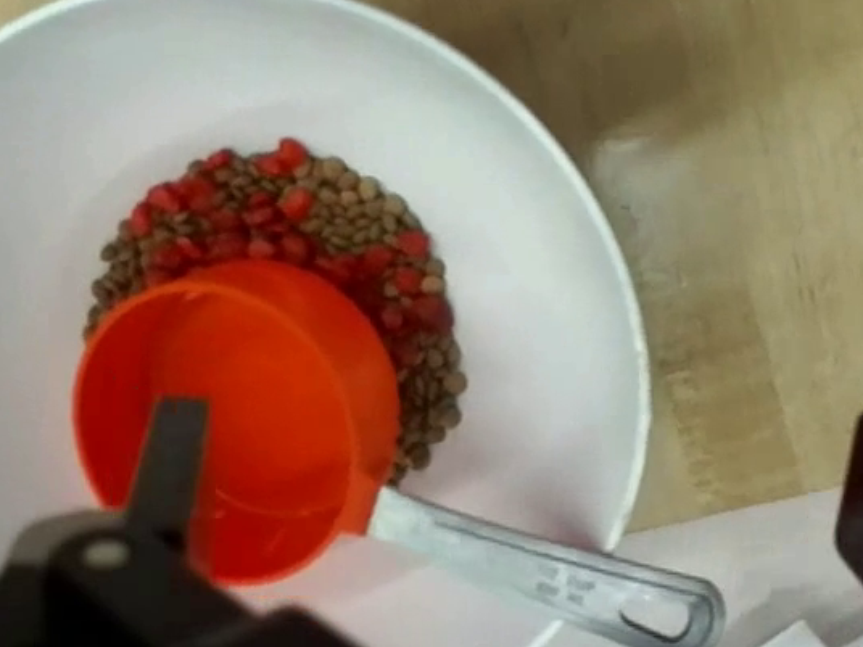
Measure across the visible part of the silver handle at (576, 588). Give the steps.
True size ≈ 7.5 cm
Endpoints: (369, 529), (721, 630)
Size in the image = √((721 − 369)² + (630 − 529)²) = 366 px
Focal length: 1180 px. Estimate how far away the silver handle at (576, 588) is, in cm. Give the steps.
Distance = focal length × true size ÷ size in the image = 1180 × 7.5 ÷ 366 = 24.2 cm
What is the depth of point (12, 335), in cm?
29.5
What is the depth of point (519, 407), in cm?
27.6
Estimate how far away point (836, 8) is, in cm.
27.3
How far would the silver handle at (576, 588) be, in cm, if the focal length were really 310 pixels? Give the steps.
Distance = focal length × true size ÷ size in the image = 310 × 7.5 ÷ 366 = 6.4 cm
